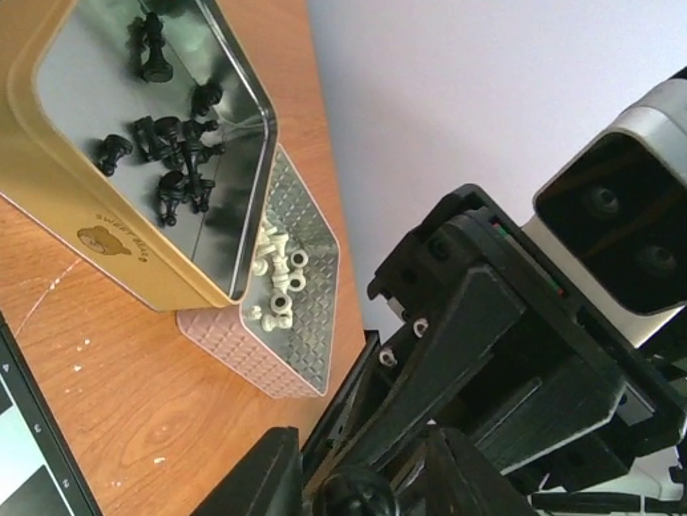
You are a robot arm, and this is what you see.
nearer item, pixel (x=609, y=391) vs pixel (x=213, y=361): pixel (x=609, y=391)
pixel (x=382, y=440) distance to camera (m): 0.122
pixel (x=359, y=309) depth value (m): 0.776
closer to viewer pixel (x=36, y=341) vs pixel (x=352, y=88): pixel (x=36, y=341)
